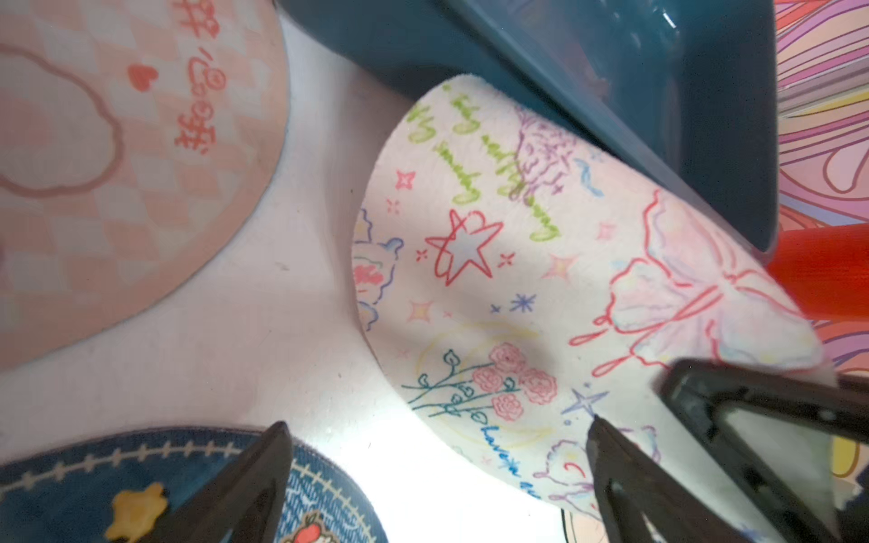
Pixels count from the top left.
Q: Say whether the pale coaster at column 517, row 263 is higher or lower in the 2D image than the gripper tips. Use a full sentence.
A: In the 2D image, the pale coaster at column 517, row 263 appears higher than the gripper tips.
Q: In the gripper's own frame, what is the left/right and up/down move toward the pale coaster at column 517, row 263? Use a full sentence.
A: It's 1.1 inches to the right and 1.7 inches up in the gripper's frame.
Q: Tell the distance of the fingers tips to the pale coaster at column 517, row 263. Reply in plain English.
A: Distance from the fingertips to the pale coaster at column 517, row 263: 2.3 inches.
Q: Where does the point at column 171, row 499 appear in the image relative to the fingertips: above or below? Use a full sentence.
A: The point at column 171, row 499 appears below the fingertips in the image.
